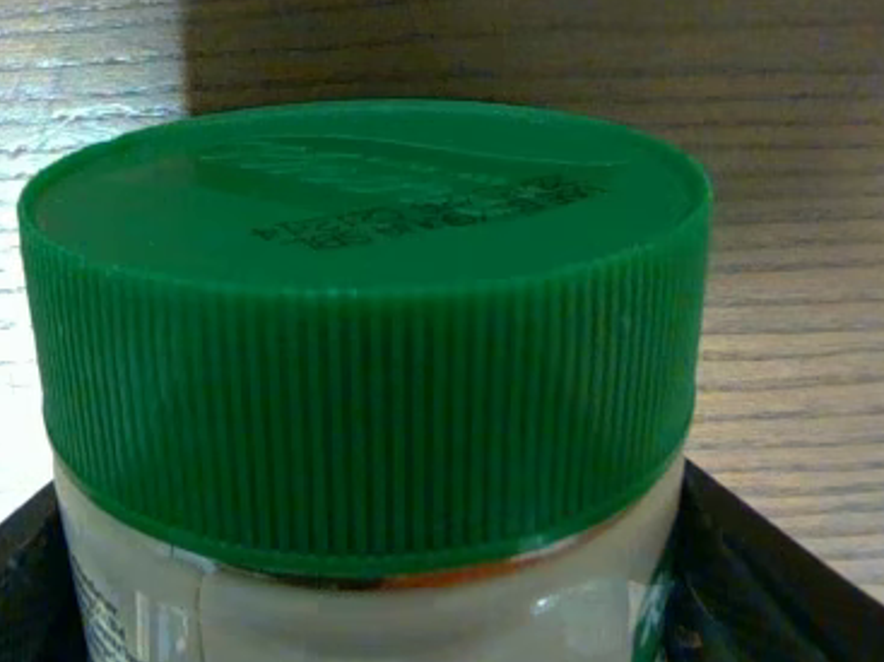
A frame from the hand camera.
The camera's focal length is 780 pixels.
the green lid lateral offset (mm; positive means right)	2
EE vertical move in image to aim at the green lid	up
